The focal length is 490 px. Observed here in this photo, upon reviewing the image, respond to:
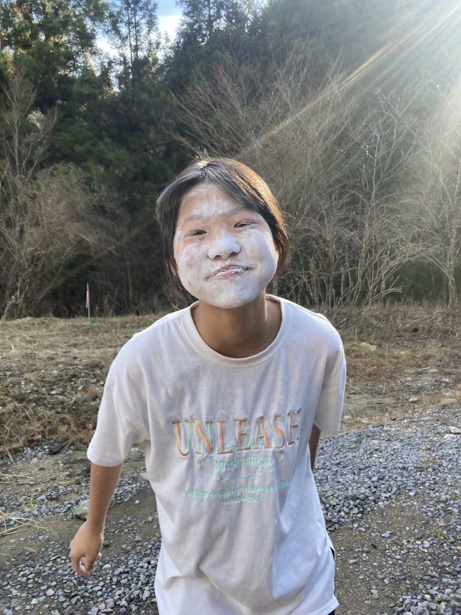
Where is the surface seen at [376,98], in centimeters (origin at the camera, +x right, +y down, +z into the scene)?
(415, -592, 1397)

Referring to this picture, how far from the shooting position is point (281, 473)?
3.76ft

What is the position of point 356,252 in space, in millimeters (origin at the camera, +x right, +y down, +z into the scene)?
(2960, -1287, 11523)

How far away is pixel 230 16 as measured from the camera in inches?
643

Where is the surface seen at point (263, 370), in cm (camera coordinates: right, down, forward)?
(8, 15, 115)

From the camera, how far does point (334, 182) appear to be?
1230 centimetres

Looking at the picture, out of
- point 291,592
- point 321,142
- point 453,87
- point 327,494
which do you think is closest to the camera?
point 291,592

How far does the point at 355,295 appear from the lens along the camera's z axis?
9898 mm

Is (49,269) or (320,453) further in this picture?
(49,269)

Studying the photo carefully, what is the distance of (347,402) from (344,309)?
4.56 m

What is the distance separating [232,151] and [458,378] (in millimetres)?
8046

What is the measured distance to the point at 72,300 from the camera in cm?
1608

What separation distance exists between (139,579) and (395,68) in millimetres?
16168

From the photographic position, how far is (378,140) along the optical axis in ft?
38.3

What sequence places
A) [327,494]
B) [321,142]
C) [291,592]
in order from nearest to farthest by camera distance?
[291,592]
[327,494]
[321,142]

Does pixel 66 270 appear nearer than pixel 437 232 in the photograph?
No

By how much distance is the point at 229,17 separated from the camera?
16.3m

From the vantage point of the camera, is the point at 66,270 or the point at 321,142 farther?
the point at 66,270

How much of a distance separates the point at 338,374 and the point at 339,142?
1213 centimetres

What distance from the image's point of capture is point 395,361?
761 cm

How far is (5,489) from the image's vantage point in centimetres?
364

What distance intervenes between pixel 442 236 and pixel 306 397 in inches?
485

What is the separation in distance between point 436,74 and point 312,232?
7.44m
